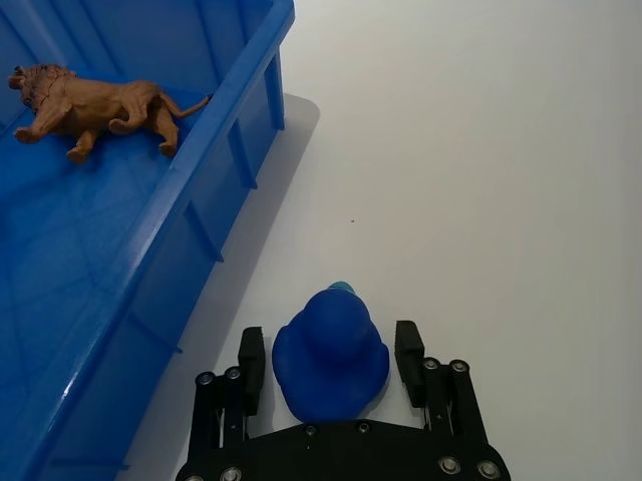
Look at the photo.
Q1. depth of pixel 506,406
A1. I'd say 16.8 centimeters.

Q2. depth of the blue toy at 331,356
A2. I'd say 14.0 centimeters.

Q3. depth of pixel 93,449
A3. I'd say 13.2 centimeters.

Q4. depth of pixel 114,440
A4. I'd say 14.5 centimeters.

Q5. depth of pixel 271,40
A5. I'd say 18.1 centimeters.

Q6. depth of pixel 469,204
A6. I'd say 22.1 centimeters.

